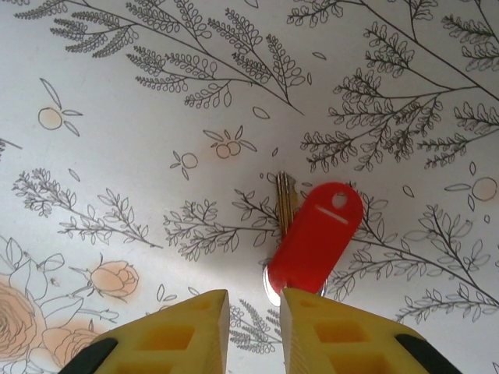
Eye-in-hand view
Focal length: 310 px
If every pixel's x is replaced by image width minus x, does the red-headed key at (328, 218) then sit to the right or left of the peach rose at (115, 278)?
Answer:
left
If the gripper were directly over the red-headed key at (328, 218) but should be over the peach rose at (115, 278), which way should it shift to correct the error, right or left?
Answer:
left
